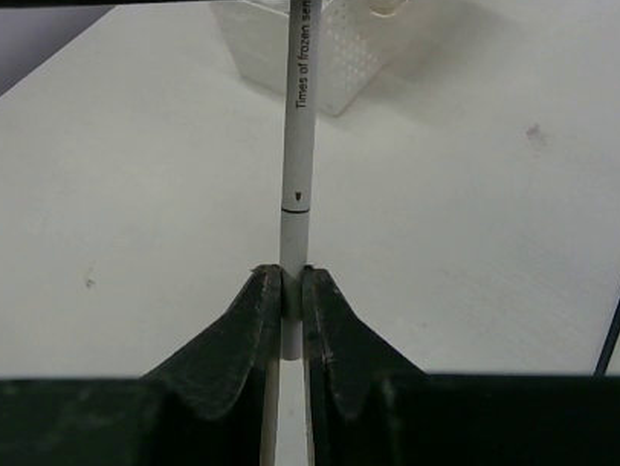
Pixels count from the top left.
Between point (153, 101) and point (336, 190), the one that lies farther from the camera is point (153, 101).
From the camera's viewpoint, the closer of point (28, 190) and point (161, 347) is point (161, 347).
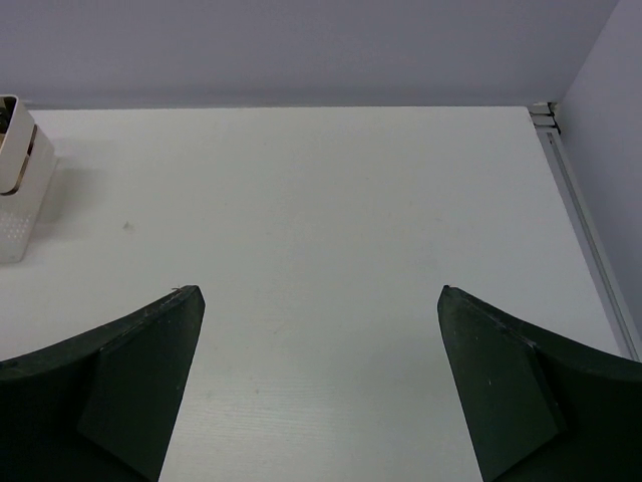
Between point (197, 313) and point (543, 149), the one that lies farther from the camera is point (543, 149).
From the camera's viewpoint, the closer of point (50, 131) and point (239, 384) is point (239, 384).
